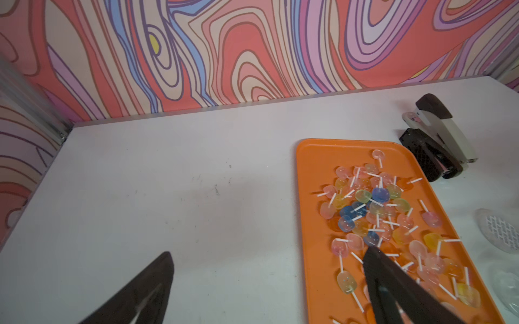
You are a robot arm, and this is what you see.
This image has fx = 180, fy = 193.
**Question:** Which way should the camera pan to bring the stapler to the centre of the view, right or left?
**Answer:** right

**Question:** After a vertical flip (top swapped with bottom), which half of the image would the pink lollipop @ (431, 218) be in, left or right?
**Answer:** right

